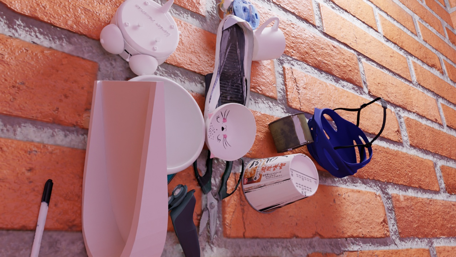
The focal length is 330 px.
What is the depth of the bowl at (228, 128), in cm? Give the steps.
Edges: (230, 103), (230, 161)
True size parallel to the image plane ≈ 11.7 cm
Size in the image = 161 − 103 = 58 px
Distance from the camera = focal length × true size ÷ size in the image = 330 × 11.7 ÷ 58 = 66.6 cm
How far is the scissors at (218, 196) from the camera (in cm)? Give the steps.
Edges: (231, 161), (211, 240)
True size parallel to the image plane ≈ 16.4 cm
Size in the image = √((231 − 211)² + (240 − 161)²) = 81 px
Distance from the camera = focal length × true size ÷ size in the image = 330 × 16.4 ÷ 81 = 66.8 cm
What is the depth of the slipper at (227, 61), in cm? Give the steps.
Edges: (223, 19), (205, 121)
True size parallel to the image plane ≈ 22.5 cm
Size in the image = √((223 − 205)² + (121 − 19)²) = 104 px
Distance from the camera = focal length × true size ÷ size in the image = 330 × 22.5 ÷ 104 = 71.4 cm
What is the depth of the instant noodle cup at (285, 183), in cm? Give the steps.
Edges: (242, 183), (318, 183)
True size parallel to the image plane ≈ 16.1 cm
Size in the image = 318 − 242 = 76 px
Distance from the camera = focal length × true size ÷ size in the image = 330 × 16.1 ÷ 76 = 69.9 cm
